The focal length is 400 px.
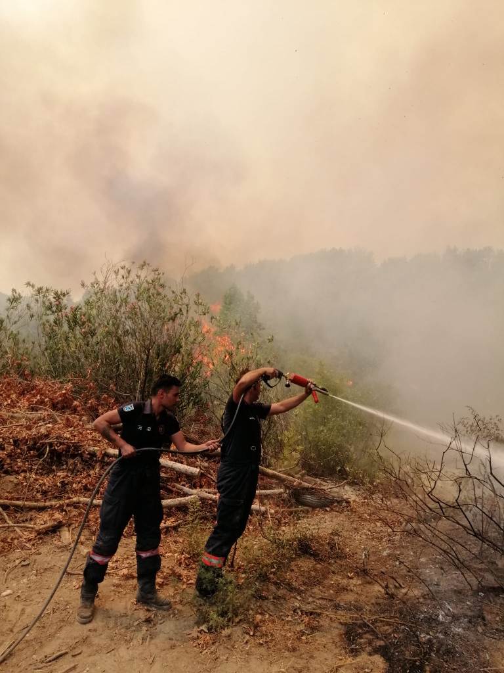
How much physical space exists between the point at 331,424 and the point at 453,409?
139ft

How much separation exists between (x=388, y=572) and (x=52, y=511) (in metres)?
4.87

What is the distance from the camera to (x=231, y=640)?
12.1 ft

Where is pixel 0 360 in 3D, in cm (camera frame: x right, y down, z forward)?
(-687, 65, 1080)

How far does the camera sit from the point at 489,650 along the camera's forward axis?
369 cm

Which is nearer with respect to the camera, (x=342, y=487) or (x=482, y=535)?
(x=482, y=535)

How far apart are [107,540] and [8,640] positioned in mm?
1126

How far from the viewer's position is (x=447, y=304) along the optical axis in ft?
196

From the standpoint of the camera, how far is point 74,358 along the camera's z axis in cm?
1038

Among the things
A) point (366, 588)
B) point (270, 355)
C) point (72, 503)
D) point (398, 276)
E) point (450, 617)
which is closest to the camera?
point (450, 617)

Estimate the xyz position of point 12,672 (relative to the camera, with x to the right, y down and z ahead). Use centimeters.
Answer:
(-195, 273, 322)

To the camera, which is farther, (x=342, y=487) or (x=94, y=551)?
(x=342, y=487)

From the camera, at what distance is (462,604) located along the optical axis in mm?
4371

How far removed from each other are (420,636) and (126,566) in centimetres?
336

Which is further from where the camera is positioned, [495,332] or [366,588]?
[495,332]

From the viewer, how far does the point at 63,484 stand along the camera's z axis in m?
6.41

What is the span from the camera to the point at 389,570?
5.46 m

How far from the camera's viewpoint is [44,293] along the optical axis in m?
10.7

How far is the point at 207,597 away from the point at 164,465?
3203mm

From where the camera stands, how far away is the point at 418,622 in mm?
4090

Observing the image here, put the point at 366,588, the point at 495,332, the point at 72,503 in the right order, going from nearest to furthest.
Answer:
the point at 366,588
the point at 72,503
the point at 495,332

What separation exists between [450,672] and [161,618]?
2.67 metres

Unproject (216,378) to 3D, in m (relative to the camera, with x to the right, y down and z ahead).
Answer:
(-1.02, 1.20, 11.23)
